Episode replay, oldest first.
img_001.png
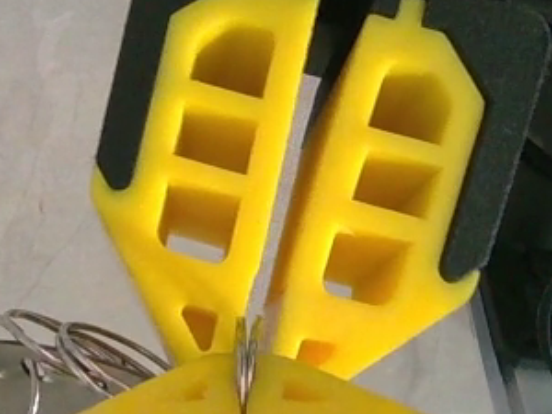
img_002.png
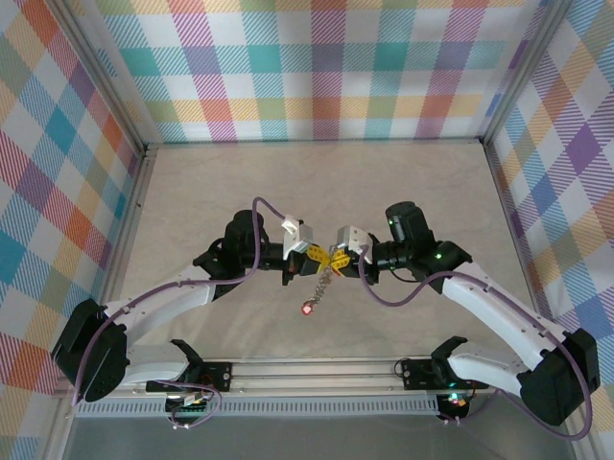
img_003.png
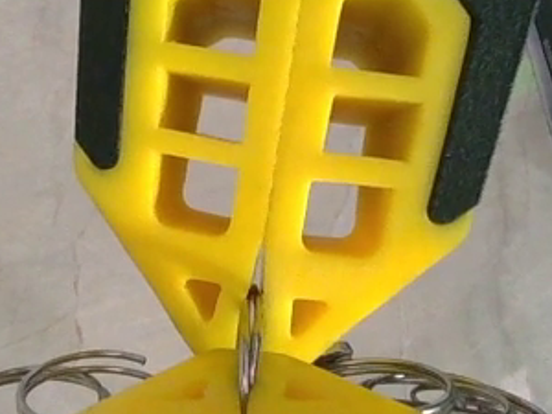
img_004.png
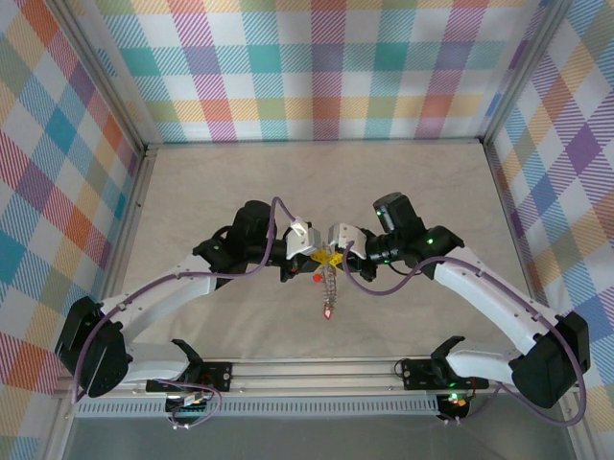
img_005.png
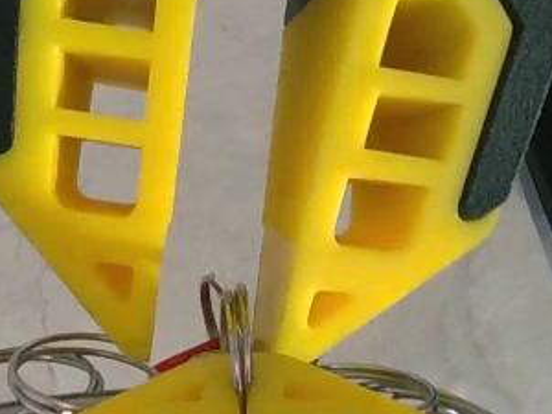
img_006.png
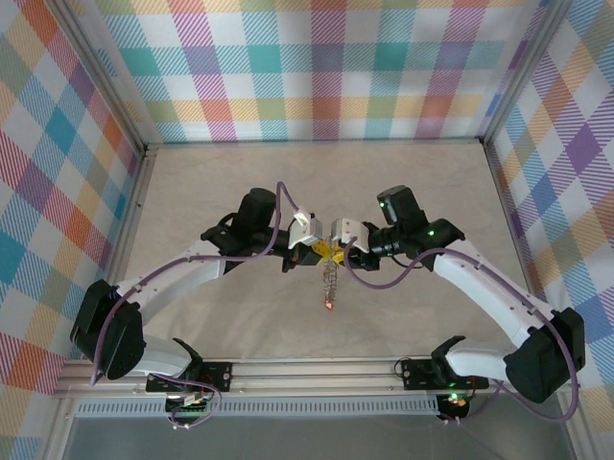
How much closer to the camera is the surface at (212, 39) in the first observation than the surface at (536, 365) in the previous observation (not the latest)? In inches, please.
9.4 in
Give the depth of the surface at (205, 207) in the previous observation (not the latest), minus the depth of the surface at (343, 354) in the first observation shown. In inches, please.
10.5 in
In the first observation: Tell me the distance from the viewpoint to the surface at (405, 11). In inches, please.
4.0 in
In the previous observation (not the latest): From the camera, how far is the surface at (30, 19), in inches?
3.1 in
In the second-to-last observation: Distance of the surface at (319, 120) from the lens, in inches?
3.7 in
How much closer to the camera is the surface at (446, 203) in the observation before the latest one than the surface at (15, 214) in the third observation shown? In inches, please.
10.3 in
